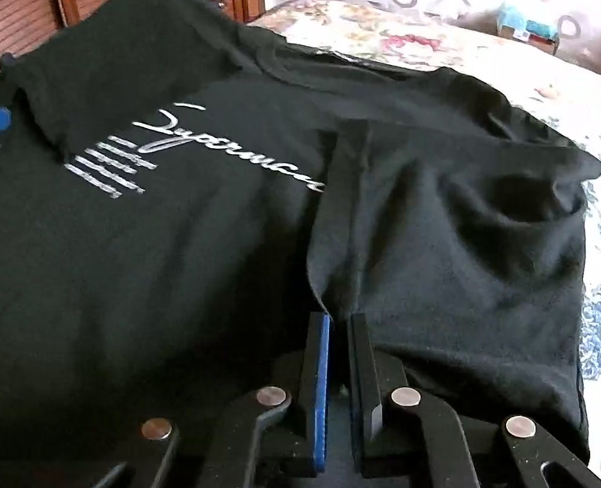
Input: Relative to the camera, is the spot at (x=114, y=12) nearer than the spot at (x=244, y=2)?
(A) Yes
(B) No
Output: A
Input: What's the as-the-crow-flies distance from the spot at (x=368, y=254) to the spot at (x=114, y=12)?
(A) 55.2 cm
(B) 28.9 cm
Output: B
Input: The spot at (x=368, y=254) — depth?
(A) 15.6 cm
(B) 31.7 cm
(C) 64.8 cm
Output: A
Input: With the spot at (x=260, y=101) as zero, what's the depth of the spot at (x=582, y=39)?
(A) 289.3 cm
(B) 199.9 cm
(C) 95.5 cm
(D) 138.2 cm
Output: C
